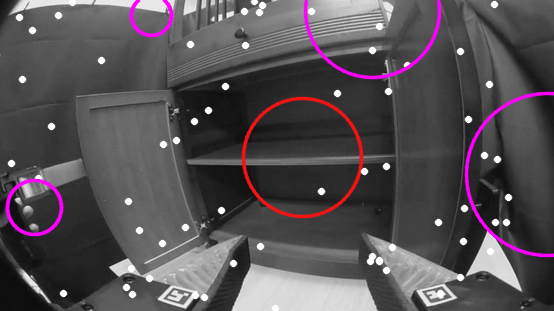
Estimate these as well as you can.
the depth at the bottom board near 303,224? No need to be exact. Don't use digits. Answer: Sixty-eight centimetres
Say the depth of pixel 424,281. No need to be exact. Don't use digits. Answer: Seven centimetres
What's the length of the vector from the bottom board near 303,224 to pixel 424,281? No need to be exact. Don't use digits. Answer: Sixty-four centimetres
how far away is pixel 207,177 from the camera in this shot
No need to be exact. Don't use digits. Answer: Seventy centimetres
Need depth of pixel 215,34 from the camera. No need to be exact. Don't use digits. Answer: Forty-four centimetres
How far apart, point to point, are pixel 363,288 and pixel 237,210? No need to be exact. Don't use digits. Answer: Fifty-four centimetres
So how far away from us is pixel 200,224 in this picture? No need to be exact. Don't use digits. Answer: Sixty-six centimetres
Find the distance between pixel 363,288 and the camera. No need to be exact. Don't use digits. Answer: Forty-four centimetres
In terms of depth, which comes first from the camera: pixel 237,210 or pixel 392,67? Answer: Pixel 392,67
